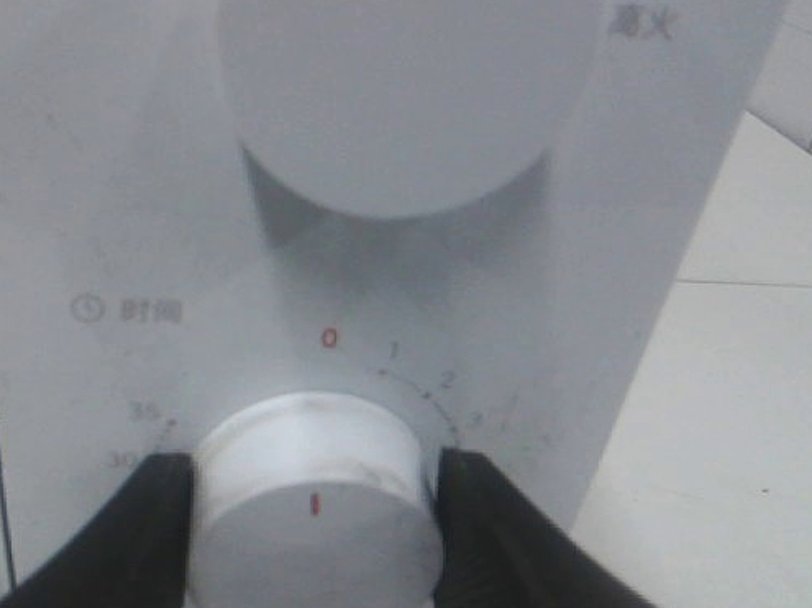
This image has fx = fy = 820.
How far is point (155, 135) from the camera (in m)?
0.095
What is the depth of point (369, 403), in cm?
11.8
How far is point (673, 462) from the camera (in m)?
0.313
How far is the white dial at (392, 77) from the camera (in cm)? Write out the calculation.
Physical size: about 3.5 cm
Opposite edges: (223, 77), (586, 77)
Apparent size = 586 - 223 = 363 px
Distance = focal length * physical size / apparent size = 820 * 3.5 / 363 = 7.9 cm
